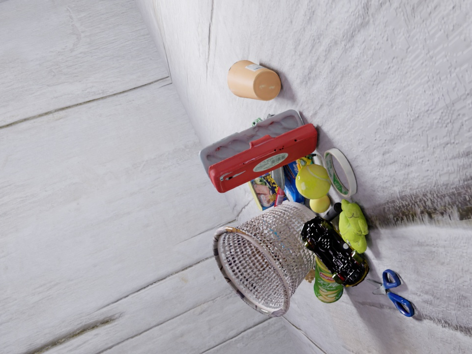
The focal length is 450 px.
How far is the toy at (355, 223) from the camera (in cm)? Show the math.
Edge pixels: (357, 203), (352, 248)
Physical size ≈ 7.7 cm
Apparent size = √((357 − 352)² + (248 − 203)²) = 45 px
Depth = focal length × physical size ÷ apparent size = 450 × 7.7 ÷ 45 = 77.0 cm
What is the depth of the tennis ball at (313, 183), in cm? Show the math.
Edge pixels: (295, 181), (330, 181)
Physical size ≈ 6.5 cm
Apparent size = 330 − 295 = 35 px
Depth = focal length × physical size ÷ apparent size = 450 × 6.5 ÷ 35 = 83.6 cm
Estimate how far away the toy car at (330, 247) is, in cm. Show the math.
Edge pixels: (307, 221), (361, 282)
Physical size ≈ 15.5 cm
Apparent size = √((361 − 307)² + (282 − 221)²) = 81 px
Depth = focal length × physical size ÷ apparent size = 450 × 15.5 ÷ 81 = 86.1 cm
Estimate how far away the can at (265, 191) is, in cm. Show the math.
Edge pixels: (259, 176), (272, 206)
Physical size ≈ 8.8 cm
Apparent size = √((272 − 259)² + (206 − 176)²) = 33 px
Depth = focal length × physical size ÷ apparent size = 450 × 8.8 ÷ 33 = 120.0 cm
